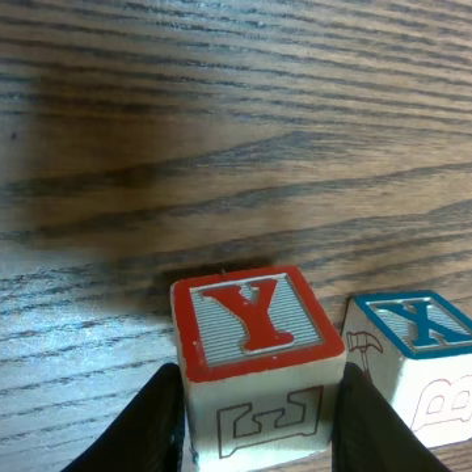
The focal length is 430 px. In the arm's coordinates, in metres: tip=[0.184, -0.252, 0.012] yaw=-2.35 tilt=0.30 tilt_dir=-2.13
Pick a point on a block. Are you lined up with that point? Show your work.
Block: at (260, 342)
Where the gripper would land: (248, 388)
Error right in the picture ≈ 0.001 m
Error up in the picture ≈ 0.016 m
Picture right, in the arm's axes = (cos(yaw), sin(yaw)) = (cos(-2.35), sin(-2.35)) = (-0.703, -0.711)
Picture up, in the arm's axes = (-sin(yaw), cos(yaw)) = (0.711, -0.703)
Move = error right · picture right + error up · picture up = 0.001 · (-0.703, -0.711) + 0.016 · (0.711, -0.703) = (0.011, -0.012) m
New position = tip + move = (0.184, -0.252) + (0.011, -0.012) = (0.195, -0.264) m
Length of the move = √(0.011² + (-0.012)²) = 0.016 m
Lined up (within 0.02 m)? 0.016 < 0.02, so yes
